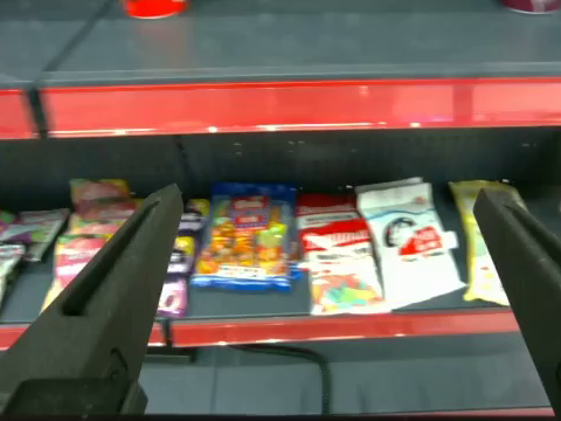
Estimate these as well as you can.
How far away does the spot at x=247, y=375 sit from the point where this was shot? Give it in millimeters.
I'd estimate 935 millimeters.
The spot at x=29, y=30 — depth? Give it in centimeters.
I'd estimate 42.0 centimeters.
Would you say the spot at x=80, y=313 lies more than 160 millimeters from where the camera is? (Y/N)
N.
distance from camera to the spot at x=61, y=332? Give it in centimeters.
Close to 7.5 centimeters.
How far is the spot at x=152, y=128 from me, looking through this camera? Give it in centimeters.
The depth is 33.9 centimeters.
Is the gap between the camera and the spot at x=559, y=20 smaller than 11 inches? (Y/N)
N.
